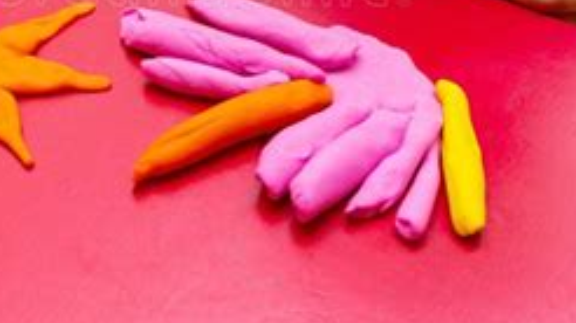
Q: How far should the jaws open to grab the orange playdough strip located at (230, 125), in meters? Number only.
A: 0.019
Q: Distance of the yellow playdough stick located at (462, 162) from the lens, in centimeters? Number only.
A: 63.2
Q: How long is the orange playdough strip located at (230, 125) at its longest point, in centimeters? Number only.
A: 8.9
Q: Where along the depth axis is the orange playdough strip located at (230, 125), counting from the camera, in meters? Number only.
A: 0.645
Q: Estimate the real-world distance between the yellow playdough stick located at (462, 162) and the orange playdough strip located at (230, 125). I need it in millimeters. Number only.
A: 98
